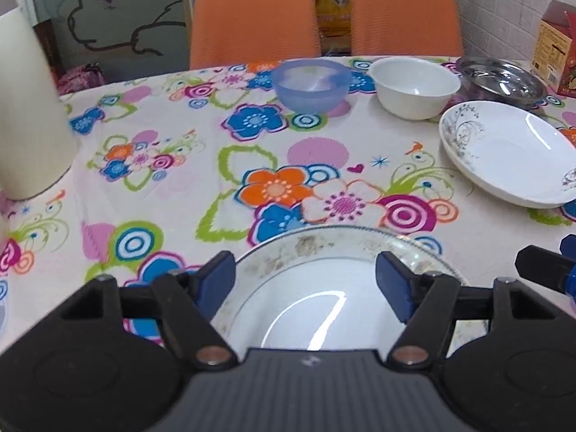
direction to move the white bowl at (434, 84) to reach the translucent blue bowl at (307, 96), left or right: left
In this photo, the way the large floral deep plate at (509, 151) must go, left or right, to reach the translucent blue bowl at (307, 96) is left.
For the large floral deep plate at (509, 151) versus the white bowl at (434, 84) in the camera frame, the vertical direction is down.
